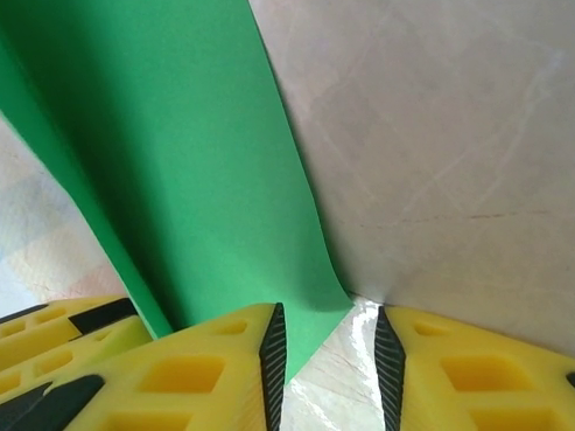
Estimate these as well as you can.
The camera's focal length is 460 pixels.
<question>How far in the gripper's pointing direction does the green paper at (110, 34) lie beyond the fingertips? In meters, please. A rough figure will do.</question>
<answer>0.03 metres.</answer>
<question>Does the green paper appear on the left or right relative to the tool tip?</question>
<answer>Left.</answer>
<question>Based on the wrist camera, what up or down move of the end effector aligns it with the green paper? In meters, please. A rough figure will do.</question>
<answer>Up: 0.05 metres.</answer>
